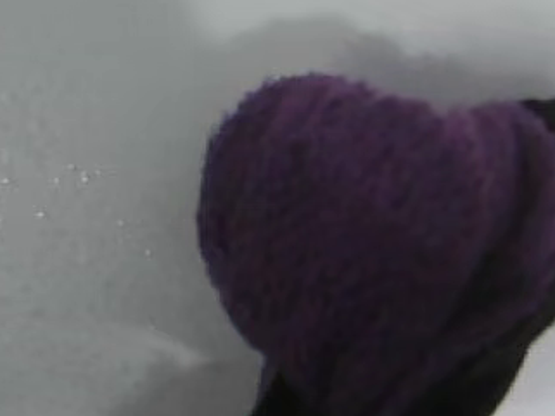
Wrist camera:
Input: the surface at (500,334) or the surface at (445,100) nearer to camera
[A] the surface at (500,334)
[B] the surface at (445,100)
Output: [A]
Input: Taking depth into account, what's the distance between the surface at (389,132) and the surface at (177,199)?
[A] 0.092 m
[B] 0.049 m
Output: [B]
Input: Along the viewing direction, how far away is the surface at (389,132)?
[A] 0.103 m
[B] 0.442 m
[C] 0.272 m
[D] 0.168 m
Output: [A]
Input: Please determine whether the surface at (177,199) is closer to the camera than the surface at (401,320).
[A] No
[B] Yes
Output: [A]
